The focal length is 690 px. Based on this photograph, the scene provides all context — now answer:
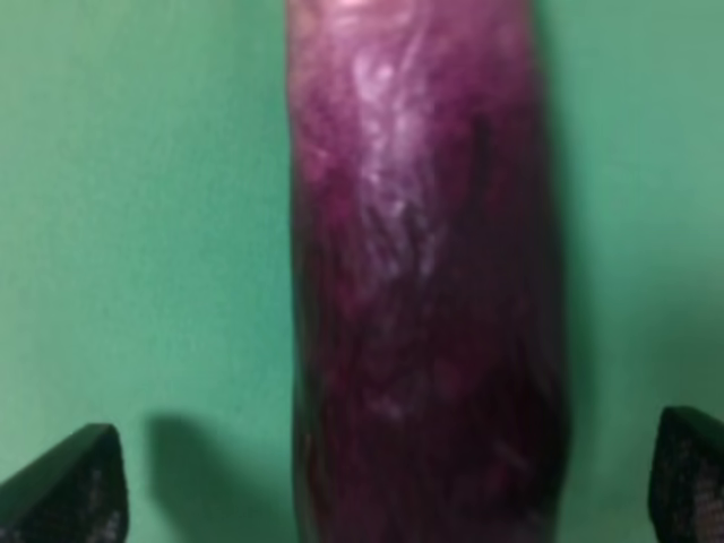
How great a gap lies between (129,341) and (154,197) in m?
0.029

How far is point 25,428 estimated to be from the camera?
13.8cm

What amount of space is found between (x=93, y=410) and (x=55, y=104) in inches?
2.32

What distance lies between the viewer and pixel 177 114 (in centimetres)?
12.5

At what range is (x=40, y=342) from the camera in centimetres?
13.4

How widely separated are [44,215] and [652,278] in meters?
0.117

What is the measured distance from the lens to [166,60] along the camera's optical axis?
4.83 inches

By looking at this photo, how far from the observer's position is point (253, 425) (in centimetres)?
14.1

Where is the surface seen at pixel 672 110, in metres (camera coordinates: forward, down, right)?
(0.131, -0.030, 0.058)

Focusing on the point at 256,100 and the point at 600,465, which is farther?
the point at 600,465

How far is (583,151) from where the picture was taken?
131mm

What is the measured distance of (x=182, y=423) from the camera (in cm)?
14.0

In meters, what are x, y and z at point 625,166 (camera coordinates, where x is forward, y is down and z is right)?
(0.133, -0.020, 0.050)

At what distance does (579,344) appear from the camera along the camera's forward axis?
0.141 metres

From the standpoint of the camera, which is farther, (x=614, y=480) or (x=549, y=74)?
(x=614, y=480)

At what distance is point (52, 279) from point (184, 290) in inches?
0.95

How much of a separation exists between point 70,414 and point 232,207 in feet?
0.174

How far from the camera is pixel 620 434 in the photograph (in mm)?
146

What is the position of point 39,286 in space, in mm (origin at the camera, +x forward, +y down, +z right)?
(131, 3, -61)
